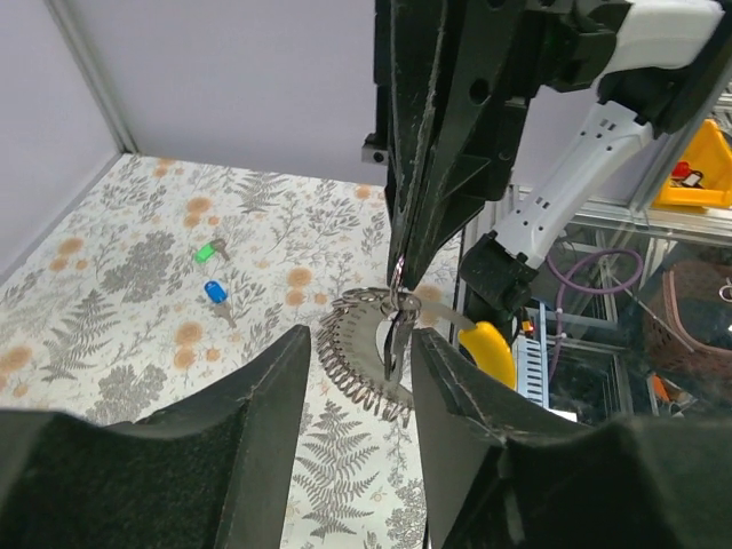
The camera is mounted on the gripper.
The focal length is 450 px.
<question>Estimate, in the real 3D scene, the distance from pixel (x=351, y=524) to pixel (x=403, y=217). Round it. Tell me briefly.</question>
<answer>Around 43 centimeters.</answer>
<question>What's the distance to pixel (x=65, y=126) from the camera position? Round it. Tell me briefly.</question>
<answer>Pixel (x=65, y=126) sits about 81 centimeters away.</answer>
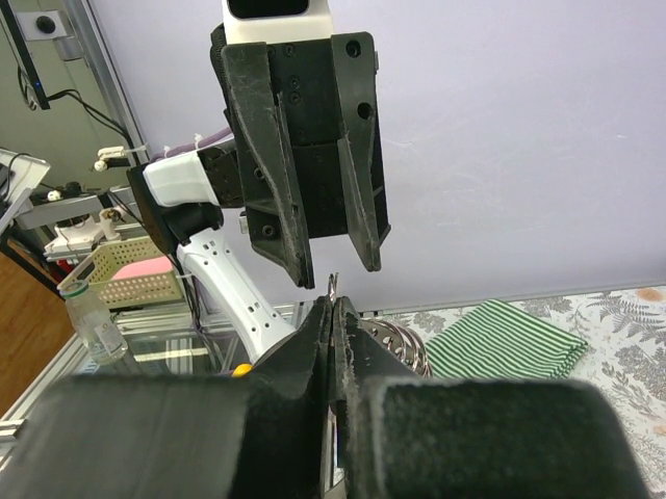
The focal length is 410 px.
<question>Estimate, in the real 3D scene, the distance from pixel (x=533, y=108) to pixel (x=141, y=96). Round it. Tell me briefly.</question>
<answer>Around 65 centimeters.</answer>
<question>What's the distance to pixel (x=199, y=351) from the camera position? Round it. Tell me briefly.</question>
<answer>Pixel (x=199, y=351) sits about 79 centimeters away.</answer>
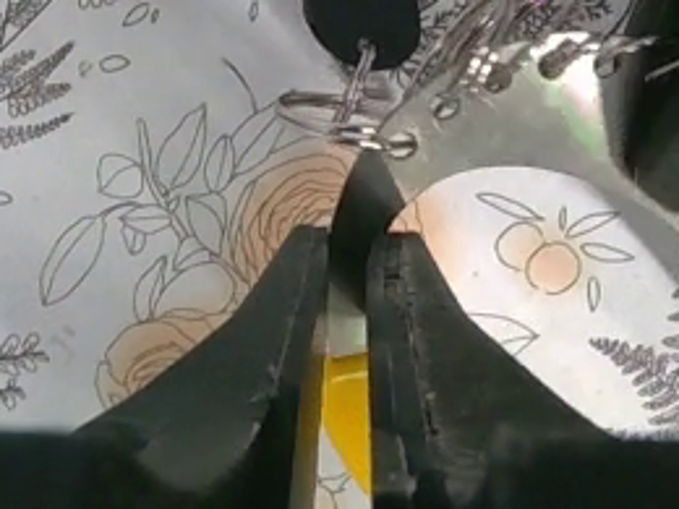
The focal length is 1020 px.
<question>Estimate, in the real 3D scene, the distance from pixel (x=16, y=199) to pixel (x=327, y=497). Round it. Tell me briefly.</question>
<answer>Around 8 centimeters.</answer>
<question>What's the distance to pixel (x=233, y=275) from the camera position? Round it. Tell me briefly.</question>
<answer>Pixel (x=233, y=275) sits about 20 centimeters away.</answer>
